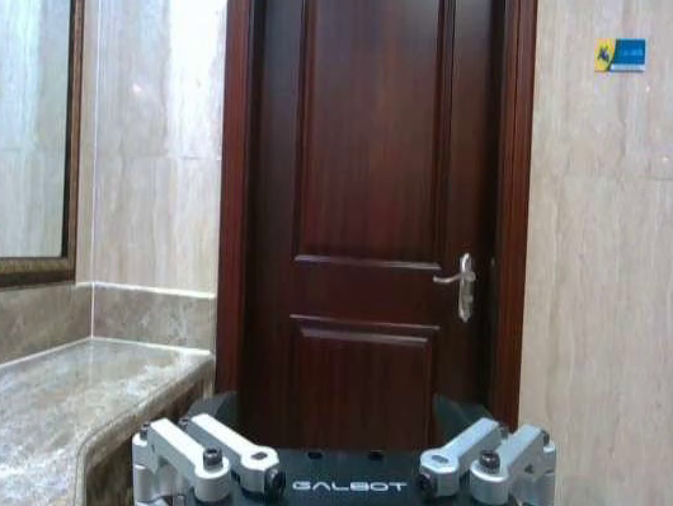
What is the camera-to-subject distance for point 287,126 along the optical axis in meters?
1.215

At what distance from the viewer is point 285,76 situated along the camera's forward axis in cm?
121.9

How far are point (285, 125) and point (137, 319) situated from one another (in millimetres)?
587

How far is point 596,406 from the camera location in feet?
3.550

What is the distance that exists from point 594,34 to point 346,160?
0.685m

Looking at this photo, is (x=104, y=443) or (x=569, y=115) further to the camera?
(x=569, y=115)

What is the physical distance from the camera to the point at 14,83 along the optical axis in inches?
44.13

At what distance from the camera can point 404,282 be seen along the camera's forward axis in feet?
3.924

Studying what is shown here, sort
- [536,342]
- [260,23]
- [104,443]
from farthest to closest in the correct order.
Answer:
[260,23] > [536,342] > [104,443]

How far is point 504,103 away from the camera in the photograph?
110.7 centimetres

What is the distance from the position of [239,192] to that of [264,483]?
40.35 inches

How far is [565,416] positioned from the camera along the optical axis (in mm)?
1082

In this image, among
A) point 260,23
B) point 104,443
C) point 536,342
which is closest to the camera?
point 104,443

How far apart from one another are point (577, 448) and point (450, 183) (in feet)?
2.023

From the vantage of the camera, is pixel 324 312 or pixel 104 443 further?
pixel 324 312

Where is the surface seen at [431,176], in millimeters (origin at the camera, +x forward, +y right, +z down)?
(1200, 272, -165)

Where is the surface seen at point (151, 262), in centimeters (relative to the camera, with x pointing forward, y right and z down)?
(111.7, -51.3, 2.0)

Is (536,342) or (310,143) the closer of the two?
(536,342)

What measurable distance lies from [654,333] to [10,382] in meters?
1.465

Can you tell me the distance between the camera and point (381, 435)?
119.0cm

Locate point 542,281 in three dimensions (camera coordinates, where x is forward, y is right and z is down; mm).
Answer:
(1089, 535, 57)

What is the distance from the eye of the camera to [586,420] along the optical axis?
108.2 centimetres

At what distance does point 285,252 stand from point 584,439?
2.889 feet
